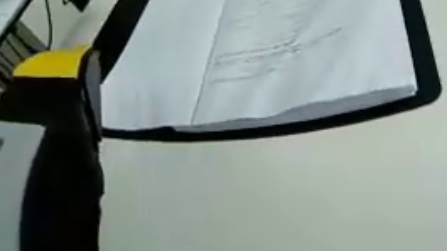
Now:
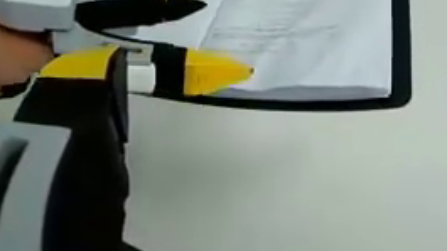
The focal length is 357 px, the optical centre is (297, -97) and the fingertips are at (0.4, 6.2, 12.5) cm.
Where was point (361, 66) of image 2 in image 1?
[377, 67]
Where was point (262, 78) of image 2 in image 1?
[273, 101]
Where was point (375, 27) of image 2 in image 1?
[384, 22]
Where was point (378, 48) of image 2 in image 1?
[392, 43]
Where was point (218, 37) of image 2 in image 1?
[220, 66]
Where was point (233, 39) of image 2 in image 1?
[236, 65]
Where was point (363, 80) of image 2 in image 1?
[383, 82]
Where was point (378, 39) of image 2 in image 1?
[390, 34]
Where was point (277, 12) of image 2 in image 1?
[278, 27]
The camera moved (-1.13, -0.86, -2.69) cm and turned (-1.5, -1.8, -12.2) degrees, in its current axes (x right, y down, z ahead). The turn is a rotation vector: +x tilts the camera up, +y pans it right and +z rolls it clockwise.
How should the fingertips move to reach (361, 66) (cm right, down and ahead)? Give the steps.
In image 1: (377, 67)
Lens distortion: too large to triangulate
Depth: about 24.9 cm
Right of the camera: about 4.9 cm
Down from the camera: about 12.5 cm
From the fingertips = (right, down, depth) - fingertips = (4.9, 12.5, 24.9) - (0.4, 6.2, 12.5) = (4.5, 6.3, 12.4) cm
Between the fingers? no
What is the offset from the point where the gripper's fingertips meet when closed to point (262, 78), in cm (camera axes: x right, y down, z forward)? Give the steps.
In image 1: (273, 101)
Lens distortion: too large to triangulate
Depth: about 26.9 cm
Right of the camera: about -2.9 cm
Down from the camera: about 14.5 cm
From the fingertips = (right, down, depth) - fingertips = (-2.9, 14.5, 26.9) - (0.4, 6.2, 12.5) = (-3.3, 8.3, 14.4) cm
Between the fingers? no
